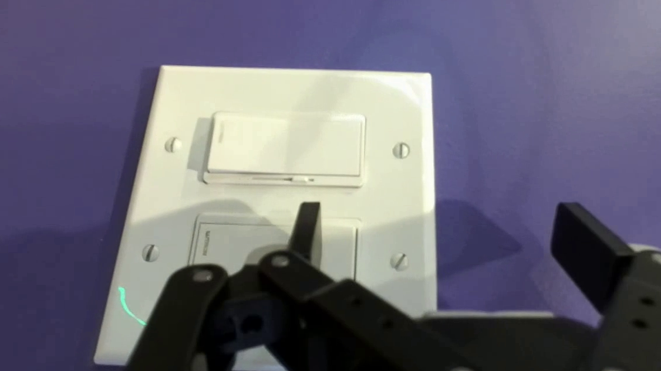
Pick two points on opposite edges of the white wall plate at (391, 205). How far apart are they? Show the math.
Actual size ≈ 12.5 cm
Edge pixels: (125, 215), (435, 215)
Size in pixels = 435 - 125 = 310 px
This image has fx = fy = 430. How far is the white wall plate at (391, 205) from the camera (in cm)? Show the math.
Depth = focal length · actual size / size in pixels = 430 · 12.5 / 310 = 17.3 cm
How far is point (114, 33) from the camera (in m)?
0.21
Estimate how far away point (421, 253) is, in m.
0.17
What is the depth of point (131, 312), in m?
0.16
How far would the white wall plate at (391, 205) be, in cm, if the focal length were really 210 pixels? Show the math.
Depth = focal length · actual size / size in pixels = 210 · 12.5 / 310 = 8.5 cm
